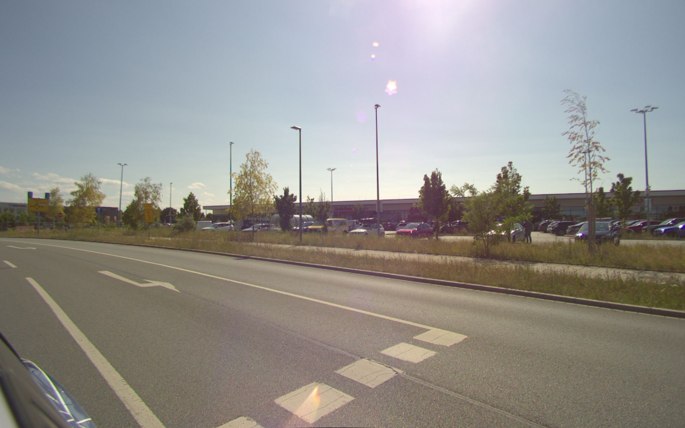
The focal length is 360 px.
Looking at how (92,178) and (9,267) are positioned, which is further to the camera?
(92,178)

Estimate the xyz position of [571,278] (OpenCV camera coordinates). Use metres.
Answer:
(5.78, 1.57, 8.78)

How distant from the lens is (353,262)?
44.0 feet

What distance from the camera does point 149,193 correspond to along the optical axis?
129 feet

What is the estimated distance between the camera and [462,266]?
10.8 meters

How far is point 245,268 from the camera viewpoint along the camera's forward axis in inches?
477

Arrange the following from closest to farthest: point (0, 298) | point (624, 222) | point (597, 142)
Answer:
1. point (0, 298)
2. point (597, 142)
3. point (624, 222)

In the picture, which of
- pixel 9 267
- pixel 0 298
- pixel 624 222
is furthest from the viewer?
pixel 624 222

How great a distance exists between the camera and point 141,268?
1151 centimetres

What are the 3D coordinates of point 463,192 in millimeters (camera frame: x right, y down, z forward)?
(5437, -841, 15264)

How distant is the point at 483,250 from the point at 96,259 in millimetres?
15656

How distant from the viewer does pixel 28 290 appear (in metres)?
7.65

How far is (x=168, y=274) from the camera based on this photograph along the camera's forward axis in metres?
9.93

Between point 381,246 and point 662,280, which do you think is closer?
point 662,280

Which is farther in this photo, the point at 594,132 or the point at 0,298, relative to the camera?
the point at 594,132

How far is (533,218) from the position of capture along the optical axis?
48.1 feet

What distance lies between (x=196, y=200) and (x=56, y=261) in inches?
1250

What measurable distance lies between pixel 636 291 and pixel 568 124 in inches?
352

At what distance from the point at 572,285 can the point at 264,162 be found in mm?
24320

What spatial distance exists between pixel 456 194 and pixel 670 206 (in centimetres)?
6710

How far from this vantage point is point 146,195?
38.8 metres

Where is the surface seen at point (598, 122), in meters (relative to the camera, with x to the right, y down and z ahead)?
(9.81, -3.32, 13.39)

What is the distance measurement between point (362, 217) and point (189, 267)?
62061mm
